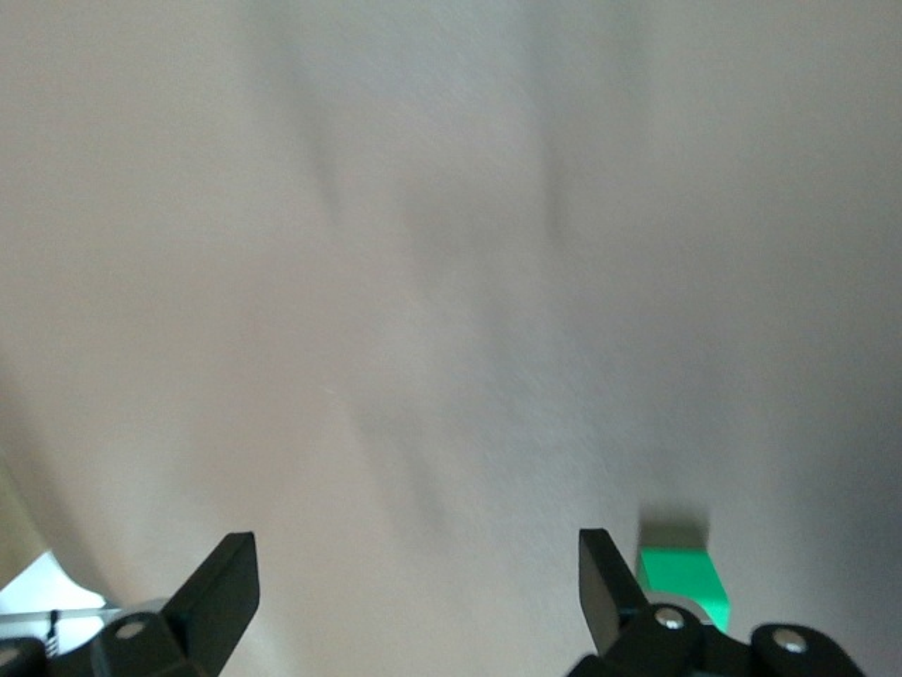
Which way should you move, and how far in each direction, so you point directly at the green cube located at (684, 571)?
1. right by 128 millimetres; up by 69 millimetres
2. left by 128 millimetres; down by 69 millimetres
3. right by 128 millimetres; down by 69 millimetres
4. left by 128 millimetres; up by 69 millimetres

3.

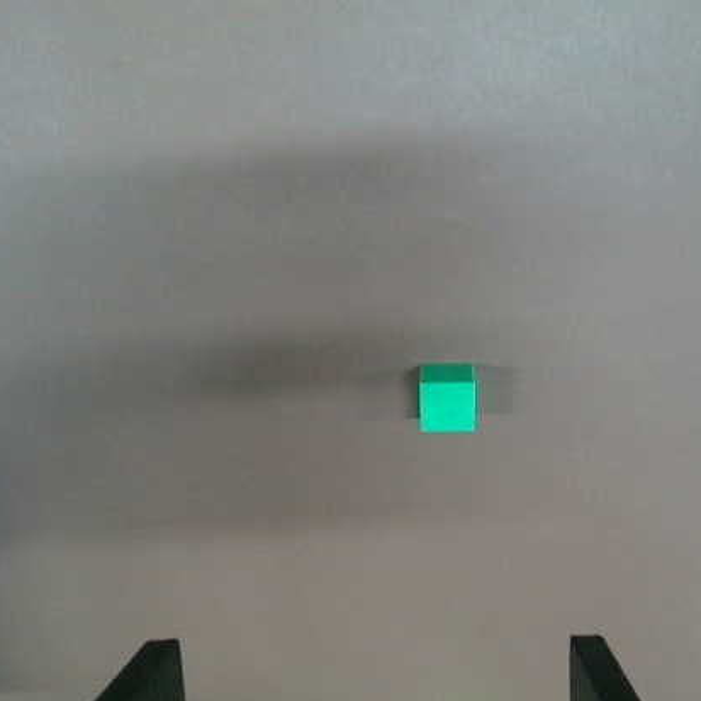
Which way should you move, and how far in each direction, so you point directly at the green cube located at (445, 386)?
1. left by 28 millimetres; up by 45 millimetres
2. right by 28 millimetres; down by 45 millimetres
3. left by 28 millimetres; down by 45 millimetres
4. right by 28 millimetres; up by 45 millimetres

4.

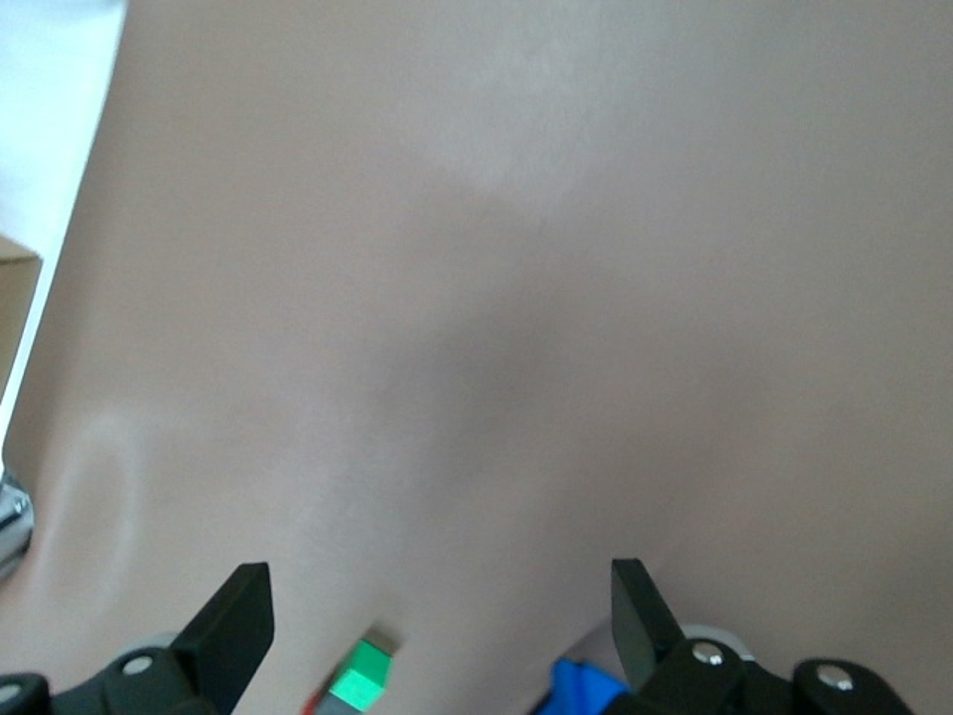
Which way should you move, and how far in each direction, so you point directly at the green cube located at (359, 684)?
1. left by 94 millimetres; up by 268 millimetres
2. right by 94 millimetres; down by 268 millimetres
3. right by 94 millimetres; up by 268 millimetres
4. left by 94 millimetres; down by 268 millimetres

4.

